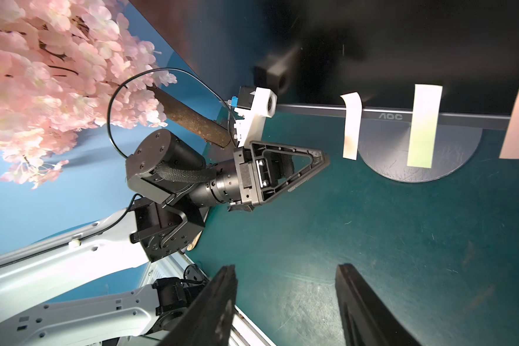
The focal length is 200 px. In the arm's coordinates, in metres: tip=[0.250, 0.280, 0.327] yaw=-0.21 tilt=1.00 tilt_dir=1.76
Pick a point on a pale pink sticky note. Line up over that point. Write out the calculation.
Pale pink sticky note: at (351, 128)
Spot straight below the gripper: (377, 268)
Error right in the image: about 0.022 m, after correcting for the viewing angle (in raw pixels, the point is left of the landing spot)
Error up in the image: about 0.146 m
Image right, in the arm's axes = (cos(yaw), sin(yaw)) = (cos(-0.21), sin(-0.21)) = (0.978, -0.208)
Image up, in the arm's axes = (-sin(yaw), cos(yaw)) = (0.208, 0.978)
Move = error right * image right + error up * image up = 0.022 * (0.978, -0.208) + 0.146 * (0.208, 0.978) = (0.052, 0.138) m
Goal = tip + move = (0.250, 0.280) + (0.052, 0.138) = (0.302, 0.418) m
Distance to move = sqrt(0.052^2 + 0.138^2) = 0.147 m
Lined up already (within 0.02 m)? 0.147 >= 0.02, so no
